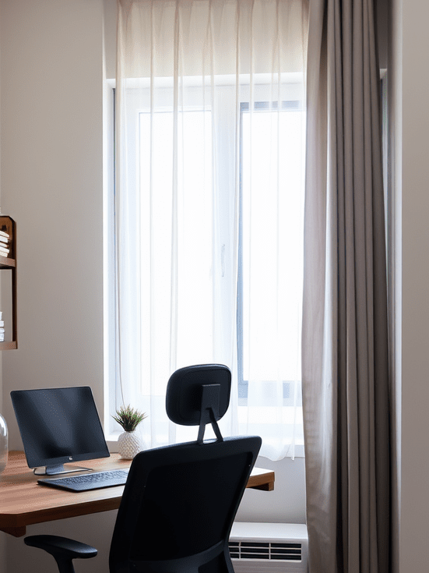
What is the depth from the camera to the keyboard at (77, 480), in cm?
277.7
